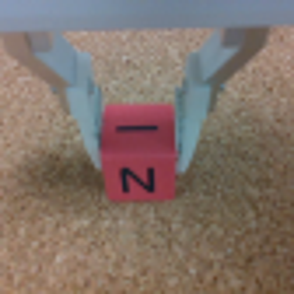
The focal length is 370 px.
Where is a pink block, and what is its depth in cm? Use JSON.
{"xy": [138, 148], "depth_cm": 16.4}
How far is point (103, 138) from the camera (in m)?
0.168
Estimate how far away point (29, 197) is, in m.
0.190
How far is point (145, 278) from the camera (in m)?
0.163
